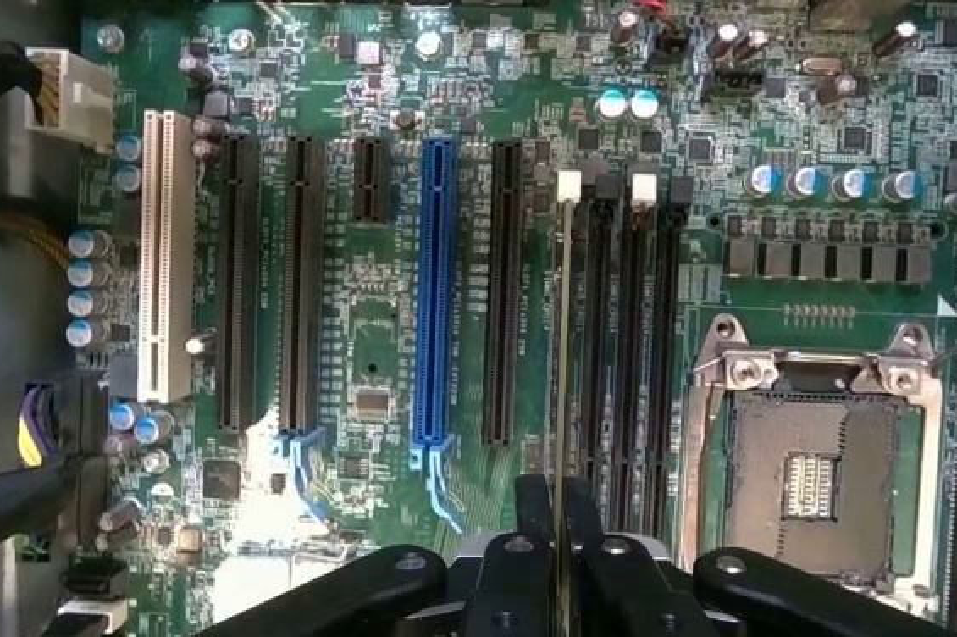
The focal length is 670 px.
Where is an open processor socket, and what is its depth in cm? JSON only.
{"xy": [808, 473], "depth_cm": 20.1}
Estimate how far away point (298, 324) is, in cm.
20.0
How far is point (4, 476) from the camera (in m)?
0.150
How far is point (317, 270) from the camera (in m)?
0.202
